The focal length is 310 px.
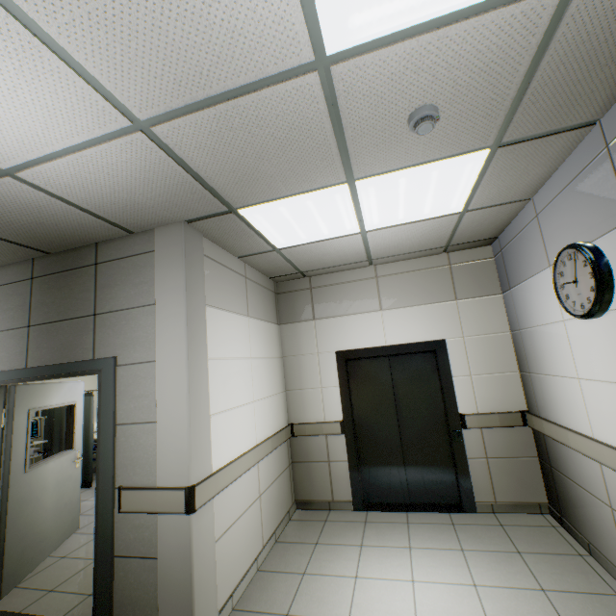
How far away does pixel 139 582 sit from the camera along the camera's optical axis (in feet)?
7.60

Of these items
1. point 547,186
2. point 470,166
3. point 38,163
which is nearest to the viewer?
point 38,163

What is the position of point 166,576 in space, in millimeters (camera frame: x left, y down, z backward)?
(1027, 1951, -2242)

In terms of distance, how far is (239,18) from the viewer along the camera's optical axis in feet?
3.92

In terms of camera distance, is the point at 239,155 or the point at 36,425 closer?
the point at 239,155

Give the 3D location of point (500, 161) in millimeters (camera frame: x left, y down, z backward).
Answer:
(-1427, -1091, -2289)

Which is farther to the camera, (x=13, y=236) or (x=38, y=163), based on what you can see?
(x=13, y=236)

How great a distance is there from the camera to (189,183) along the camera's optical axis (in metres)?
2.18

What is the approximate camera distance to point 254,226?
9.61ft

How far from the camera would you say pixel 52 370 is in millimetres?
2822

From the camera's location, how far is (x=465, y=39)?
4.49 feet

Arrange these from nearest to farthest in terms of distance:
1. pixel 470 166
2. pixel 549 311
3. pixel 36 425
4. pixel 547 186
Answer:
pixel 470 166, pixel 547 186, pixel 549 311, pixel 36 425

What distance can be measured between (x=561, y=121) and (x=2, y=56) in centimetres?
292

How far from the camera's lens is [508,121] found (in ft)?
6.28

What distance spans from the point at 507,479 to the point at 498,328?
1827 mm

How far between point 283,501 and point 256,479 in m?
0.90

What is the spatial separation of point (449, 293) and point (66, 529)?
600cm

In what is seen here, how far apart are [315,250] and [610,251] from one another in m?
2.56

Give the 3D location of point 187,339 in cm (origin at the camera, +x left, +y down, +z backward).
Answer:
(99, 26, -251)

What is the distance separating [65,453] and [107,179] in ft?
13.0

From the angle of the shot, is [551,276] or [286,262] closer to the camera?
[551,276]

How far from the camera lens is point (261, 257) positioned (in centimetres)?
375

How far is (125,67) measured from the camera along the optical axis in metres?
1.34
